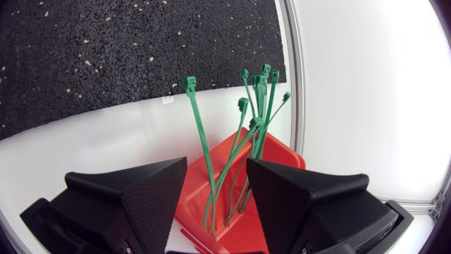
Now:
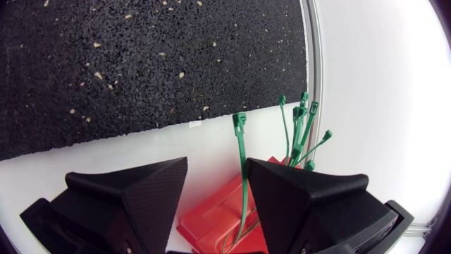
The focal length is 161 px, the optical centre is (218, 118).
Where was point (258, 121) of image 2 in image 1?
[230, 98]
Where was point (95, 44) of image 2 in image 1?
[85, 41]
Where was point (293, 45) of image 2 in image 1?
[265, 30]
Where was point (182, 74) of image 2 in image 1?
[152, 58]
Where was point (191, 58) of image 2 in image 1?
[159, 45]
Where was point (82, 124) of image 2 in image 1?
[75, 100]
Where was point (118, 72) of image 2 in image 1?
[102, 59]
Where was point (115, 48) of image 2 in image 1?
[99, 42]
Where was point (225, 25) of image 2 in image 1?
[189, 16]
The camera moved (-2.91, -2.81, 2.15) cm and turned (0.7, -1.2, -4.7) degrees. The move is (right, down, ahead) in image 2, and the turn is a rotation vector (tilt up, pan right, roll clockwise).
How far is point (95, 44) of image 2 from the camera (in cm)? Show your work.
Same point in image 1: (85, 41)
Lens distortion: too large to triangulate
Estimated depth: about 7.2 cm
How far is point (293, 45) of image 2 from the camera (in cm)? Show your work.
Same point in image 1: (265, 30)
Lens distortion: too large to triangulate
Estimated depth: about 26.6 cm
